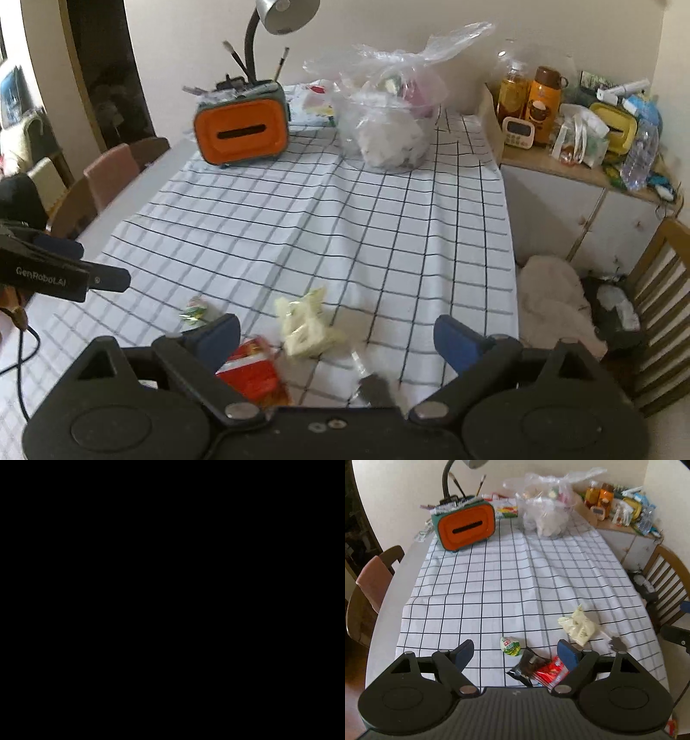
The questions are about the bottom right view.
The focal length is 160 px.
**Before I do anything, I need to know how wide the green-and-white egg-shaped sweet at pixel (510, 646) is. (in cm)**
4.1 centimeters

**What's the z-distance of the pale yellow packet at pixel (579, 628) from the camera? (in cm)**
31.2 centimeters

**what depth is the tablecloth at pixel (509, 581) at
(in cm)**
41.9 centimeters

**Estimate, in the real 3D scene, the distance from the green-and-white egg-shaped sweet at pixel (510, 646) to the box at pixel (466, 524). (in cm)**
36.9 centimeters

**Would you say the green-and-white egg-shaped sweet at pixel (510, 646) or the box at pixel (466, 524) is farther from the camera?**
The box

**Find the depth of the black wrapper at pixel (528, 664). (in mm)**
270 millimeters

